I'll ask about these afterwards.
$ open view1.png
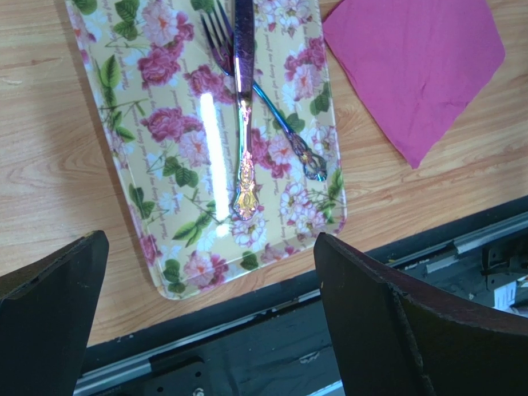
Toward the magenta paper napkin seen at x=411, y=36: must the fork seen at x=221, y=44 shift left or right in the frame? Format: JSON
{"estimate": "right"}
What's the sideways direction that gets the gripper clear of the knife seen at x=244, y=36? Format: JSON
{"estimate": "left"}
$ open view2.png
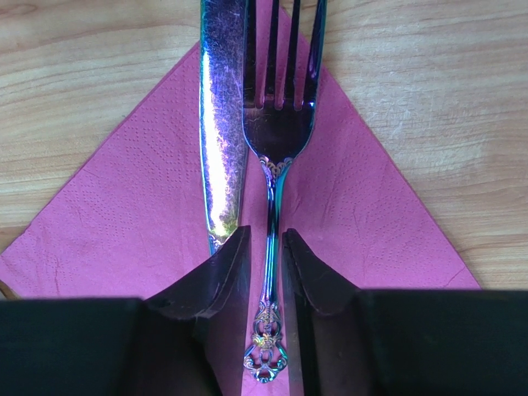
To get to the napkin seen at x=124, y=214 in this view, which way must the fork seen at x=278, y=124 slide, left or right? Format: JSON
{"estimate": "left"}
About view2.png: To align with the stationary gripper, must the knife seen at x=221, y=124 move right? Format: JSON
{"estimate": true}
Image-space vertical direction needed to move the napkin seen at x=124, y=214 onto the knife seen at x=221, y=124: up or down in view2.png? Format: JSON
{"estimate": "up"}
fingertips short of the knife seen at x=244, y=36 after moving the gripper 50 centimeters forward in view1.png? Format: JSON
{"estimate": false}
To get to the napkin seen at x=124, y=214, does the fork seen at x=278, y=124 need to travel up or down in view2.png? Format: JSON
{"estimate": "down"}
